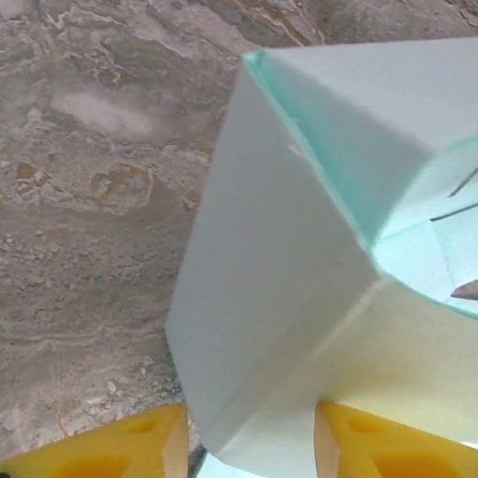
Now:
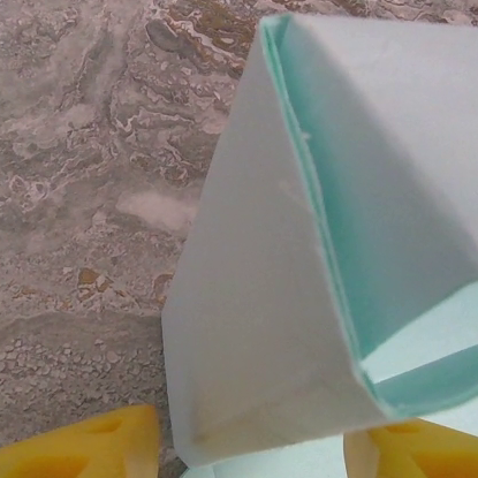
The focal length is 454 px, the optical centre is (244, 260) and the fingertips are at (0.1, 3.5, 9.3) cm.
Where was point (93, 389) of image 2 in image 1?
[37, 275]
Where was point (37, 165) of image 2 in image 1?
out of view
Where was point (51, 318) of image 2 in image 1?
out of view
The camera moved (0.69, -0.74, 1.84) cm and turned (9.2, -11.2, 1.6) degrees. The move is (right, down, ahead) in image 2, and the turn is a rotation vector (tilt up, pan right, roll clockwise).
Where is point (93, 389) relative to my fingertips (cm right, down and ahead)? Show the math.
Match in image 1: (37, 275)
Lens distortion: small
With the camera's turn undone = (37, 275) rotated by (-9.2, 11.2, -1.6) degrees = (135, 350)
Shift in x = 135 - 93 = 42 px
Pixels from centre = 135 - 244 = -109 px
Depth = (focal length * move right - pixels from centre * move ahead) / shift = (454 * 0.69 - (-109) * 1.84) / 42 = (313.26 - (-200.56)) / 42 = 513.82 / 42 = 12.2 cm
Right of the camera = (x - centre x) * depth / focal length = (93 - 244) * 12.2 / 454 = -4.1 cm
Down from the camera = (y - centre y) * depth / focal length = (389 - 260) * 12.2 / 454 = 3.5 cm
From the fingertips = (right, down, depth) - fingertips = (-4.1, 3.5, 12.2) - (0.1, 3.5, 9.3) = (-4.2, 0.0, 2.9) cm
If I closed now, would that point be between the fingertips? no
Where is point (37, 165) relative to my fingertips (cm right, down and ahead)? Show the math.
Match in image 1: out of view, so can't triangulate
Depth by eye ~ 13.9 cm
Right of the camera = (x - centre x) * depth / focal length = (37 - 244) * 13.9 / 454 = -6.3 cm
Down from the camera = (y - centre y) * depth / focal length = (165 - 260) * 13.9 / 454 = -2.9 cm
From the fingertips = (right, down, depth) - fingertips = (-6.3, -2.9, 13.9) - (0.1, 3.5, 9.3) = (-6.4, -6.4, 4.6) cm
If I closed now, would that point be between the fingertips? no
